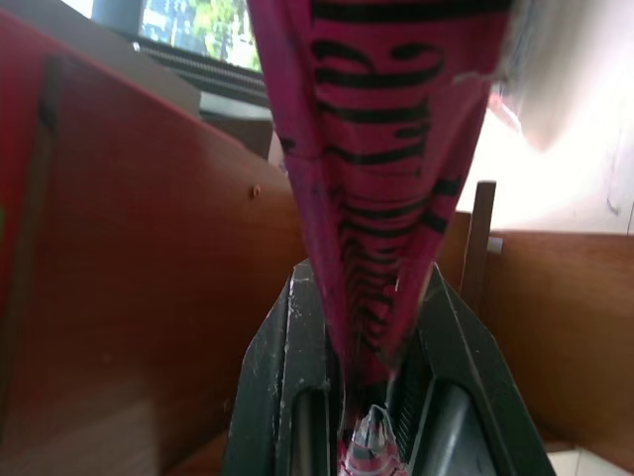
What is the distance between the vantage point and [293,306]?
2.83 inches

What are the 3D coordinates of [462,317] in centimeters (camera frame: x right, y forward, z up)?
(2.6, 6.9, -1.4)

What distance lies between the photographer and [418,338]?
0.067m

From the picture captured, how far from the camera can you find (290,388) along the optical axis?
0.193 feet

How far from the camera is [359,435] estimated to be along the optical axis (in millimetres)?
72

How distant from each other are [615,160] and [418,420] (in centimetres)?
34.6

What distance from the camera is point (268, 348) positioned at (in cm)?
6.6

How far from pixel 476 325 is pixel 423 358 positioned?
0.040 feet

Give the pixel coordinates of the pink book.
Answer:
(386,149)

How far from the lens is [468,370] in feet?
0.200

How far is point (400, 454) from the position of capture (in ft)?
0.232

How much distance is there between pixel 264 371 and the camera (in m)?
0.063

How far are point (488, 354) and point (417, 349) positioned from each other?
0.011 metres

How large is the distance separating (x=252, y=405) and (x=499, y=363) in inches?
1.56

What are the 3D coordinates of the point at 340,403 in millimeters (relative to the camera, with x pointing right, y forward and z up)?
(4, 62, -26)
